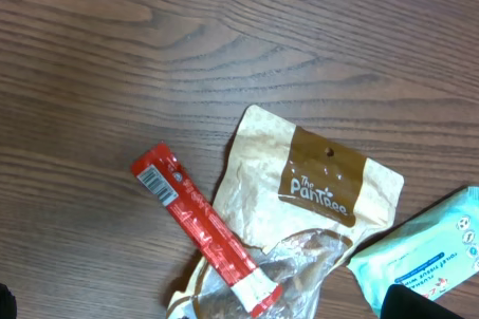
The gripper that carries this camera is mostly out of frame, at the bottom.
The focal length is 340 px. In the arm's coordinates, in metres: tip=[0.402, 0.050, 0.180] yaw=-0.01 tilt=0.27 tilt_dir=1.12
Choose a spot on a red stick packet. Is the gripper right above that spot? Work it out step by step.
Red stick packet: pixel (157, 169)
Where the gripper would land: (165, 179)
Gap right in the image ≈ -0.006 m
Gap up in the image ≈ 0.008 m
Image right, in the arm's axes = (cos(yaw), sin(yaw)) = (cos(-0.01), sin(-0.01)) = (1.000, -0.010)
Image up, in the arm's axes = (-sin(yaw), cos(yaw)) = (0.010, 1.000)
Move = gap right × image right + gap up × image up = -0.006 × (1.000, -0.010) + 0.008 × (0.010, 1.000) = (-0.006, 0.008) m
Target = tip + move = (0.402, 0.050) + (-0.006, 0.008) = (0.396, 0.058) m
Distance to move = √((-0.006)² + 0.008²) = 0.010 m
Lined up (within 0.02 m)? 0.010 < 0.02, so yes
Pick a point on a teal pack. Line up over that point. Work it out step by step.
Teal pack: pixel (443, 245)
Where the gripper would land: (165, 179)
Gap right in the image ≈ 0.240 m
Gap up in the image ≈ -0.061 m
Image right, in the arm's axes = (cos(yaw), sin(yaw)) = (cos(-0.01), sin(-0.01)) = (1.000, -0.010)
Image up, in the arm's axes = (-sin(yaw), cos(yaw)) = (0.010, 1.000)
Move = gap right × image right + gap up × image up = 0.240 × (1.000, -0.010) + (-0.061) × (0.010, 1.000) = (0.239, -0.063) m
Target = tip + move = (0.402, 0.050) + (0.239, -0.063) = (0.641, -0.013) m
Distance to move = √(0.239² + (-0.063)²) = 0.247 m
Already lined up (within 0.02 m)? 0.247 ≥ 0.02, so no
